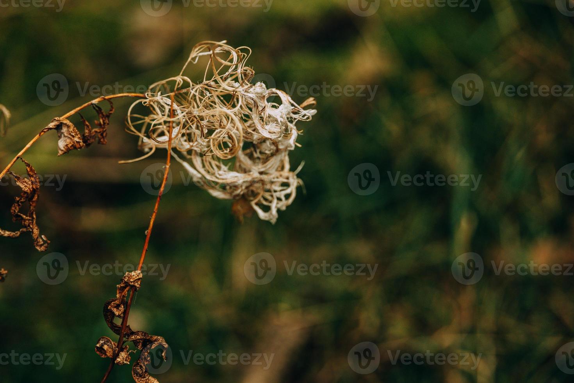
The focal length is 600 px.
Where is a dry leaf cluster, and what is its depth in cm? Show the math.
Position in the image: (227, 129)
Opposite edges: (166, 79), (295, 188)
Size in the image = sqrt((295 - 166)^2 + (188 - 79)^2) = 169 px
Actual size: about 6.2 cm
Distance from the camera = focal length * actual size / size in the image = 600 * 6.2 / 169 = 22.0 cm
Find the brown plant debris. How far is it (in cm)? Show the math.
Position in the image: (89, 134)
Opposite edges: (58, 140), (113, 112)
Size in the image = sqrt((113 - 58)^2 + (140 - 112)^2) = 62 px
Actual size: about 2.0 cm
Distance from the camera = focal length * actual size / size in the image = 600 * 2.0 / 62 = 19.4 cm
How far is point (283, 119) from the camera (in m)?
0.207
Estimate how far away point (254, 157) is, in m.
0.236
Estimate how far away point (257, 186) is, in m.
0.235
